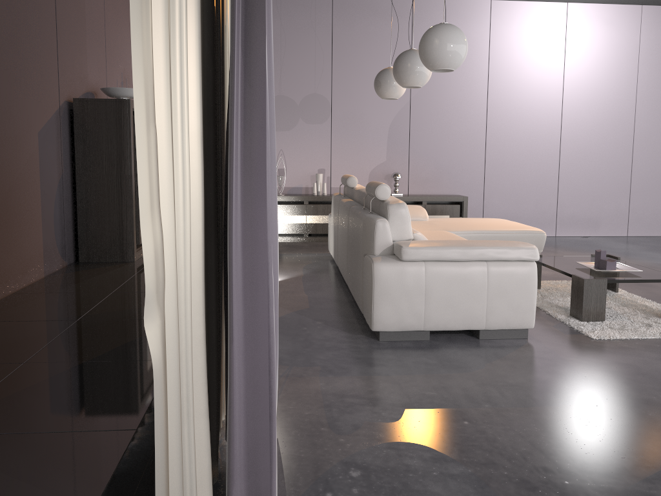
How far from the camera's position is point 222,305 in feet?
6.69

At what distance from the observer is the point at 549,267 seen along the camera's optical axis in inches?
158

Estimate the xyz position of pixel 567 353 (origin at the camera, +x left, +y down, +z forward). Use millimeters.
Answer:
(-1237, 699, 2989)

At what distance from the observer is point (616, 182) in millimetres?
7570

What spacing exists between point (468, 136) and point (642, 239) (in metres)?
2.63

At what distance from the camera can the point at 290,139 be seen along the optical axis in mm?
7150

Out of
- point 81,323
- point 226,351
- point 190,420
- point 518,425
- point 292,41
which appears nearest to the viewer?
point 190,420

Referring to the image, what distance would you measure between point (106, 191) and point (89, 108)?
0.55 metres

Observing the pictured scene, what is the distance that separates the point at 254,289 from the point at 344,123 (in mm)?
5862

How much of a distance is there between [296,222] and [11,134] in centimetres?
413

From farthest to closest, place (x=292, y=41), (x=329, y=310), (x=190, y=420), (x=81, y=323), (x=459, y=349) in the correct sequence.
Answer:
1. (x=292, y=41)
2. (x=329, y=310)
3. (x=459, y=349)
4. (x=81, y=323)
5. (x=190, y=420)

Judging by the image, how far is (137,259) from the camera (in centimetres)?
392

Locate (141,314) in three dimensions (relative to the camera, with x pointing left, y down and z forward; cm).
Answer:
(85, 42, 256)

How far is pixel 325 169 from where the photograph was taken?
7.23 meters

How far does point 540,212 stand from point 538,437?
5878 mm

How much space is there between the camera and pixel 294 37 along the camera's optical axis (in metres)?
7.02

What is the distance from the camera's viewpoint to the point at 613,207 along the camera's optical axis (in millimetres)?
7609

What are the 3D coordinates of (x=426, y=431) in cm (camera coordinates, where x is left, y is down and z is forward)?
(-36, 78, 212)

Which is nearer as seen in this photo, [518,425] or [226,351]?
[226,351]

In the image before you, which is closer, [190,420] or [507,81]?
[190,420]

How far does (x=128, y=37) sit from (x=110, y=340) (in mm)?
3794

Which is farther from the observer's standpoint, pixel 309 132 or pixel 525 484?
pixel 309 132

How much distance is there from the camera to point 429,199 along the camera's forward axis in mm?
6962
